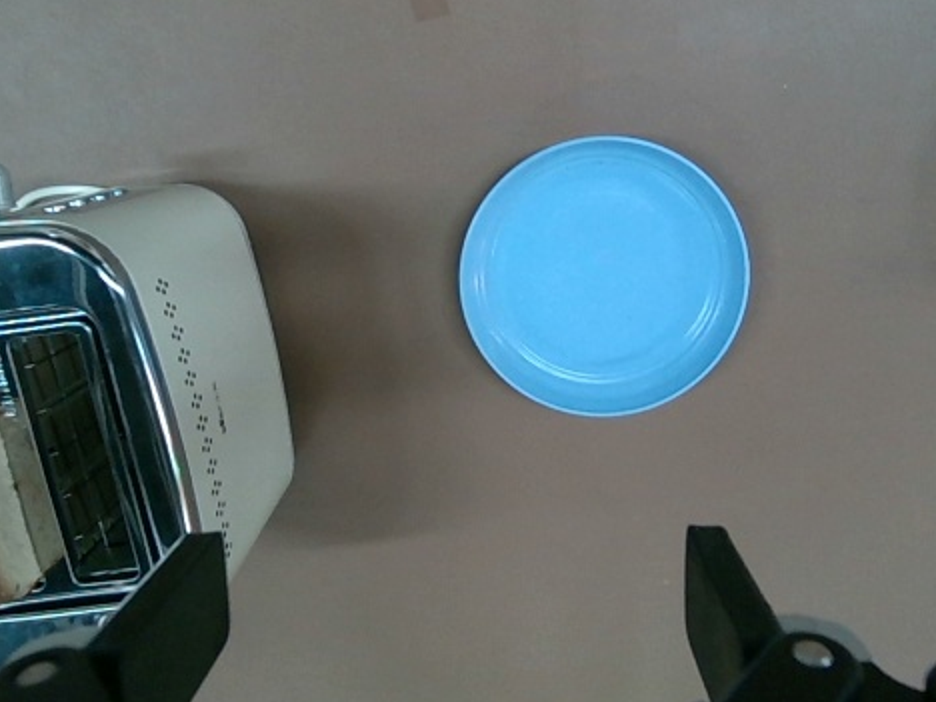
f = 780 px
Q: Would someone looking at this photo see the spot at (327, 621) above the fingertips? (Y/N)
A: N
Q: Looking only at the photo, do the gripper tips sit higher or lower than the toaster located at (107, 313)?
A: lower
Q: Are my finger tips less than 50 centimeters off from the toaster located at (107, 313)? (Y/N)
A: Y
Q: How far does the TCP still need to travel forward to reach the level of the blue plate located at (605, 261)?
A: 38.3 centimeters
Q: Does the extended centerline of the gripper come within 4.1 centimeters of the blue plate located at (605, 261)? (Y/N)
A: N
